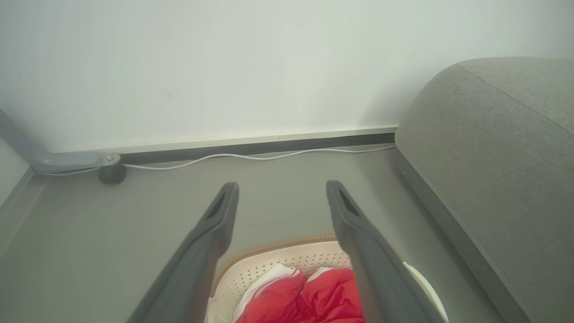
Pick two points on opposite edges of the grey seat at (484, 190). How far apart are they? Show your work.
Actual span ≈ 46.0 cm
Edge pixels: (484, 58), (484, 290)
Apparent span = 290 − 58 = 232 px
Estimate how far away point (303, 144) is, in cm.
72.0
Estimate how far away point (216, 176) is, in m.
0.632
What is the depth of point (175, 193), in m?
0.585
